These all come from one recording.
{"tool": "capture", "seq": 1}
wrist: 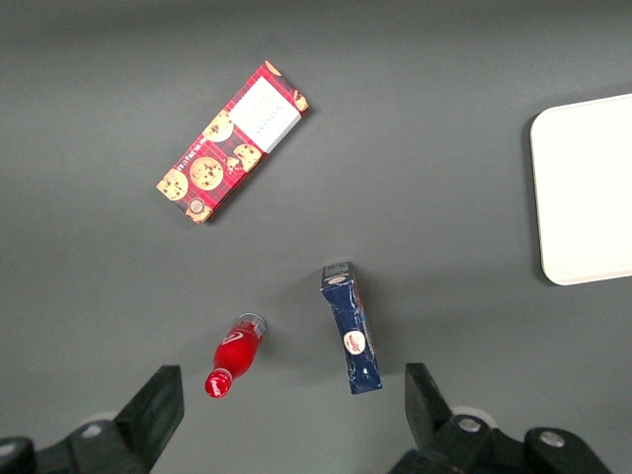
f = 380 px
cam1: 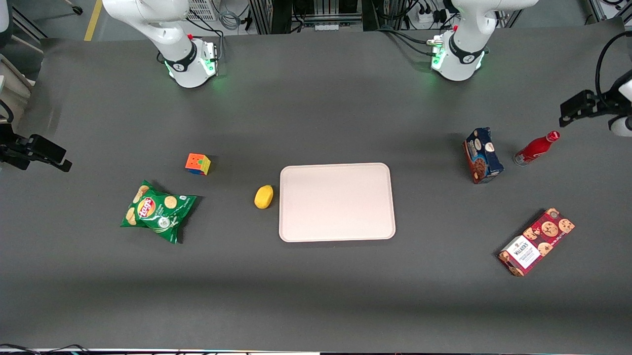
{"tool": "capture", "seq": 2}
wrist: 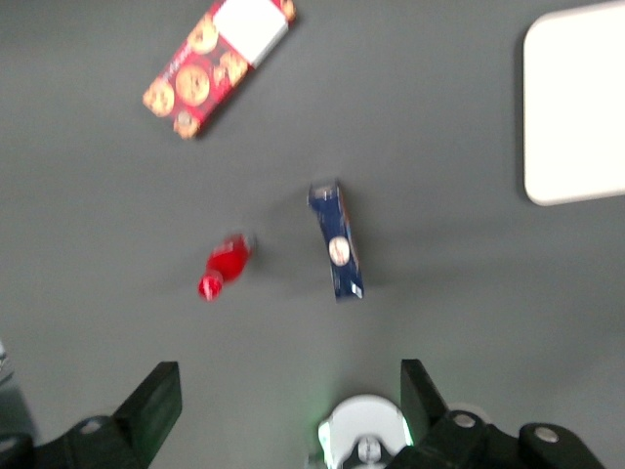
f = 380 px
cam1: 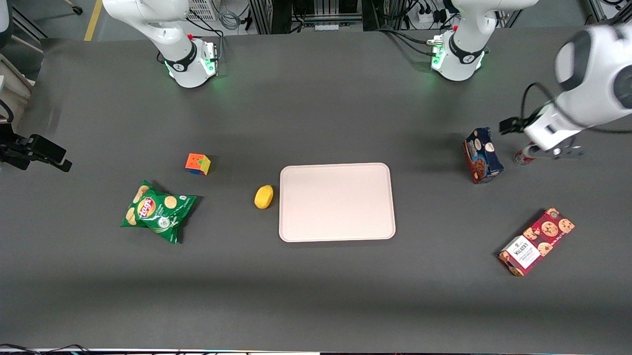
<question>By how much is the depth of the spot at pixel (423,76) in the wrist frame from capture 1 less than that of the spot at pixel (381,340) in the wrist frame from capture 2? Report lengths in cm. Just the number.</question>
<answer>13.7</answer>
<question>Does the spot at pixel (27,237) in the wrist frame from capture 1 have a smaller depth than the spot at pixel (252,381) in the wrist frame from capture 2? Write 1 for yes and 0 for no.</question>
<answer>1</answer>
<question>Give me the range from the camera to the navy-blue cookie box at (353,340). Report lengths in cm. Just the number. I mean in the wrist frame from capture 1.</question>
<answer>47.8</answer>
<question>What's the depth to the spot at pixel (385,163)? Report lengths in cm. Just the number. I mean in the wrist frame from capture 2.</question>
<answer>57.3</answer>
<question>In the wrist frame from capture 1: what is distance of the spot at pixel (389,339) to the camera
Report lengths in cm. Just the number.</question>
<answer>61.6</answer>
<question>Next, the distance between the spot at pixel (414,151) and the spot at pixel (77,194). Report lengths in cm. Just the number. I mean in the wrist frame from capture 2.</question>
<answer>52.6</answer>
